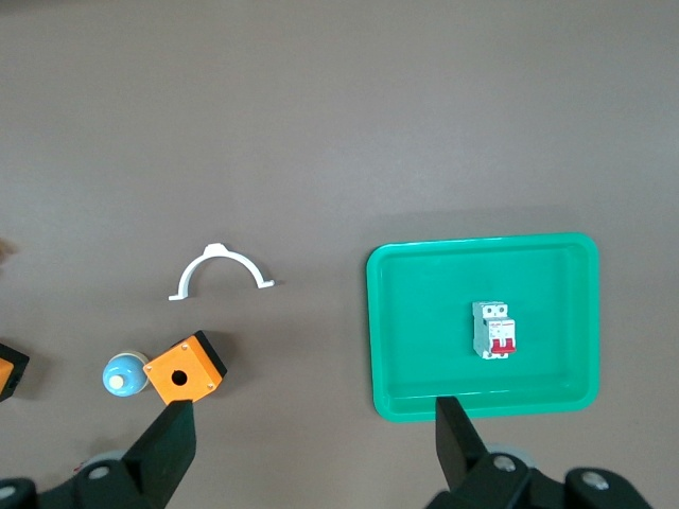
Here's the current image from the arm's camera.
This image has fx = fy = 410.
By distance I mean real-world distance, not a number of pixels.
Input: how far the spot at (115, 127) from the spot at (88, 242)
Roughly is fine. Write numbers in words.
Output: one hundred seventy-one millimetres
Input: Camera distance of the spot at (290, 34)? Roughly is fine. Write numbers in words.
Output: five hundred seventy-six millimetres
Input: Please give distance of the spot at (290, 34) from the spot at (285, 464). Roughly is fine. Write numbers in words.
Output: six hundred thirty-nine millimetres
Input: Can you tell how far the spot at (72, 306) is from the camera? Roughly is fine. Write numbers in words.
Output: six hundred six millimetres
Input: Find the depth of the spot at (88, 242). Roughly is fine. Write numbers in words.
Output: five hundred ninety-eight millimetres
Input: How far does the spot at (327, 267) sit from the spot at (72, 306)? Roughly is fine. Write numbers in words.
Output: three hundred eighty-four millimetres
